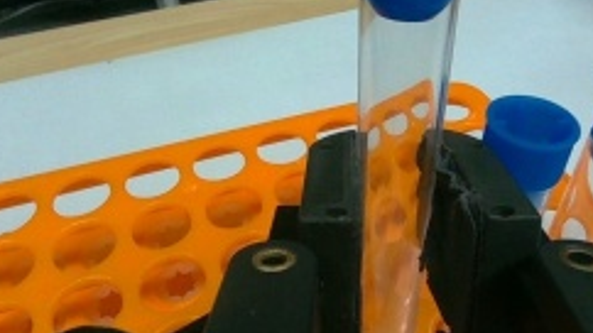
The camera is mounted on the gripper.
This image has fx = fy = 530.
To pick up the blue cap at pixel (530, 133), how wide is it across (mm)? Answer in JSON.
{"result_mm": 12}
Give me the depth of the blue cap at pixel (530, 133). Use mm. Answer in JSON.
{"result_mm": 79}
